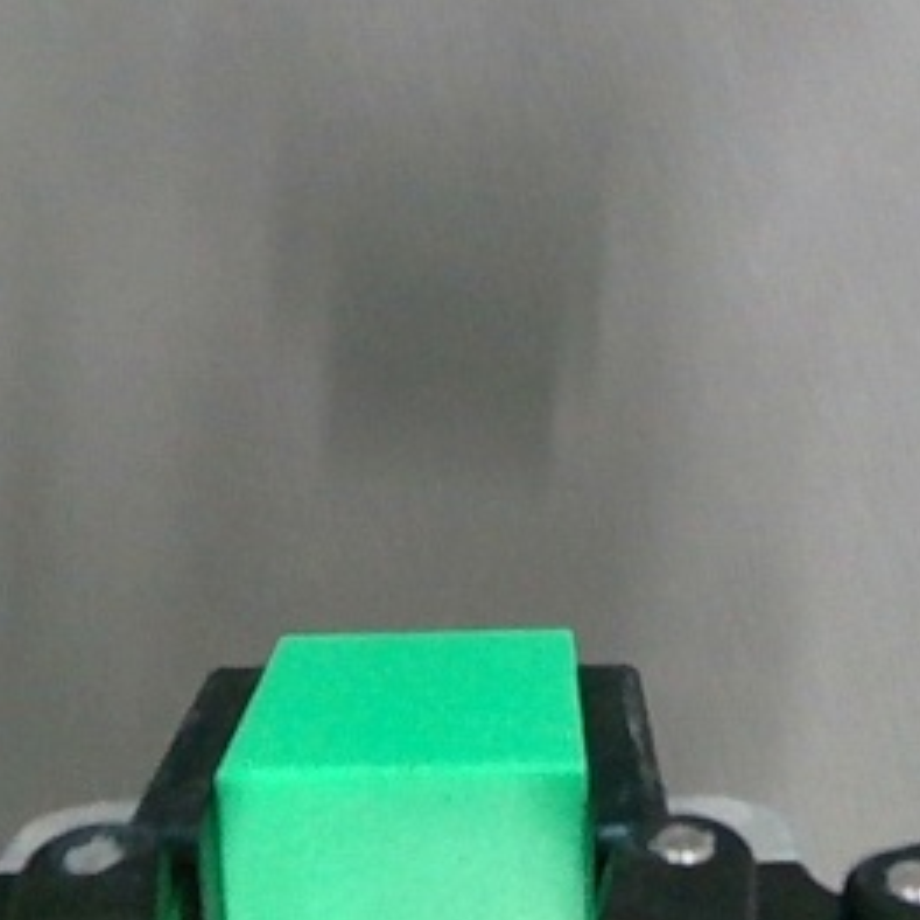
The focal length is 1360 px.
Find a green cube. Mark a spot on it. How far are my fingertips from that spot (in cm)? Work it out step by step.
Where the fingertips would meet: at (426, 804), depth: about 16.4 cm
Green cube: at (404, 774), depth: about 12.1 cm
Ahead = object depth - fingertip depth = 12.1 - 16.4 = -4.3 cm
Right of the fingertips: about 0.1 cm
Down from the fingertips: about -1.9 cm
Total distance = sqrt(ahead^2 + right^2 + down^2) = sqrt((-4.3)^2 + 0.1^2 + (-1.9)^2) = 4.7 cm
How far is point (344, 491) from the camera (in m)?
0.215
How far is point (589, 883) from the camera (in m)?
0.122
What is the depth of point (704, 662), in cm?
21.1
